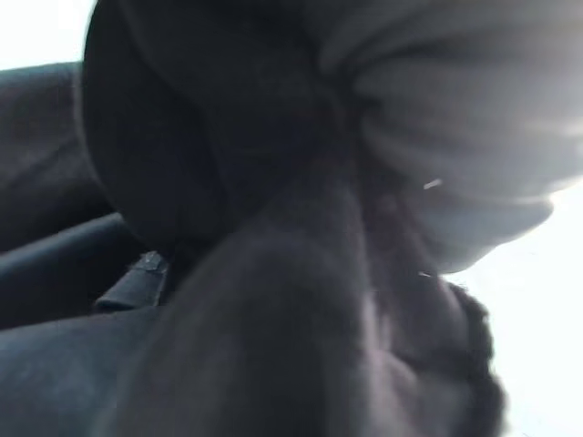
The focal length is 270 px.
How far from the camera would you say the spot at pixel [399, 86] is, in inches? I'd estimate 2.4 in.
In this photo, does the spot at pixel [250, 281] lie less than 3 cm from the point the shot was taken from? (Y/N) N
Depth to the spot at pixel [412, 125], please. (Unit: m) Approximately 0.067 m.
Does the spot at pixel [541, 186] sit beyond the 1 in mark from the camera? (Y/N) Y
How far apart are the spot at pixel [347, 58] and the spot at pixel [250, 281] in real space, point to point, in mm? That's roughly 54 mm.
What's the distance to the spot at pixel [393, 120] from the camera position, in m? I'd say 0.067 m.
